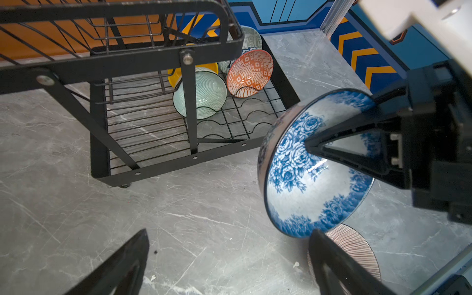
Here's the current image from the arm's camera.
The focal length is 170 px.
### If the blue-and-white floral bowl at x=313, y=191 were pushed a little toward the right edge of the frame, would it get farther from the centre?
Yes.

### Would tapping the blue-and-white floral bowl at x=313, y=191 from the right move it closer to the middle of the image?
Yes.

